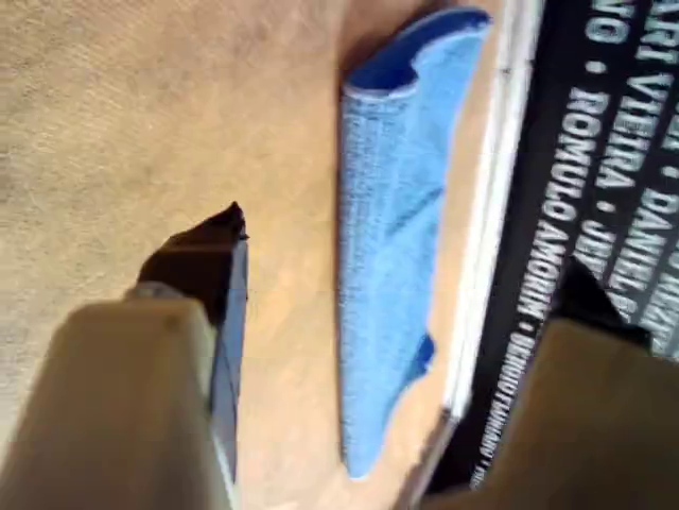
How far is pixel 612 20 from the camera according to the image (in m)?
0.48

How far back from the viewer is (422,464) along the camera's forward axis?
76.0cm
